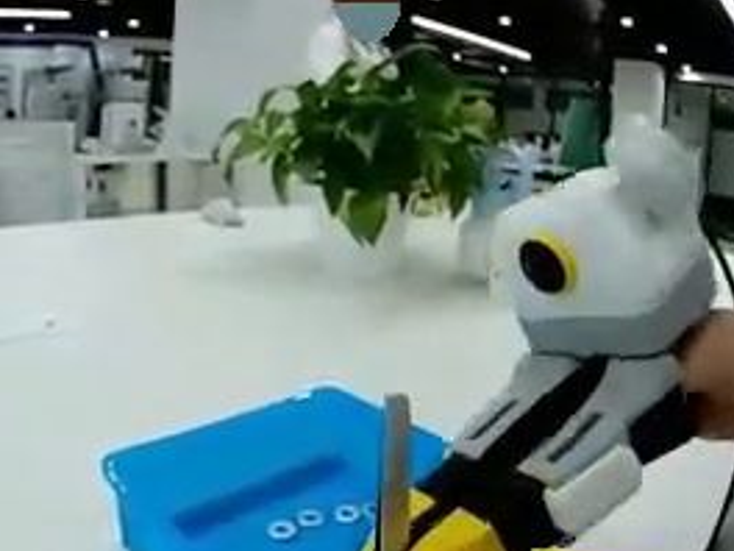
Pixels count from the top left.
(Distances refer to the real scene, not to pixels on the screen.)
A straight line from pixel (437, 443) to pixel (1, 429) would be 297 mm long.
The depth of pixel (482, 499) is 177 mm.
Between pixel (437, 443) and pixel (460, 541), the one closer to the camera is pixel (460, 541).
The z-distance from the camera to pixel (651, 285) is 181 mm.
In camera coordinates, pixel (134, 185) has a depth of 3154 mm.
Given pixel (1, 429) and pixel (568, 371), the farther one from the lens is pixel (1, 429).
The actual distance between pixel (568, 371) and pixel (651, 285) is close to 55 mm.
